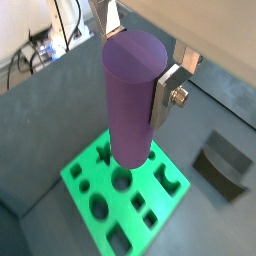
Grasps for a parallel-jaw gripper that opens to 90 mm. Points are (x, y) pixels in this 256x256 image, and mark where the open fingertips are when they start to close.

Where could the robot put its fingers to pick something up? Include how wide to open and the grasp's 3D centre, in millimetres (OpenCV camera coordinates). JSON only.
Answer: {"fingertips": [[215, 190], [222, 169]], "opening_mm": 56, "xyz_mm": [248, 100, 410]}

